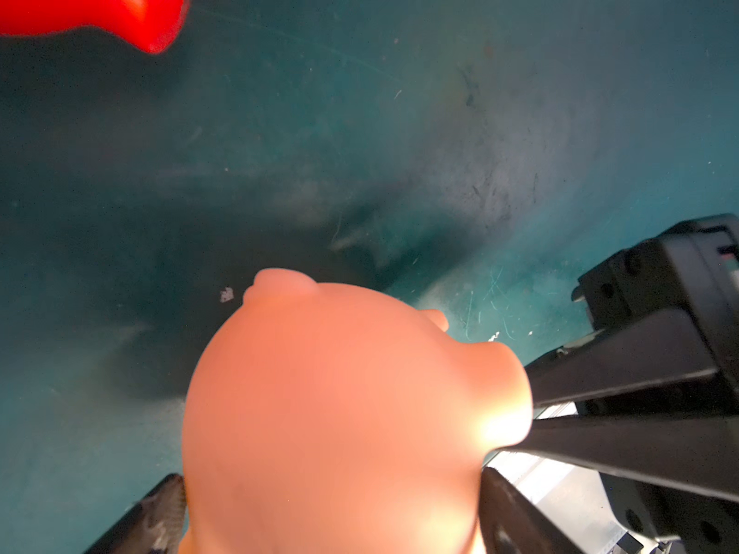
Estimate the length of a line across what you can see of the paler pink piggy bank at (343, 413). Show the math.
Real size: about 9.6 cm
Edge pixels: (185, 410), (531, 418)
Apparent size = sqrt((531 - 185)^2 + (418 - 410)^2) = 346 px
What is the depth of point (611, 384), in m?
0.104
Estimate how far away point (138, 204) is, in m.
0.112
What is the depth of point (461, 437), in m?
0.079
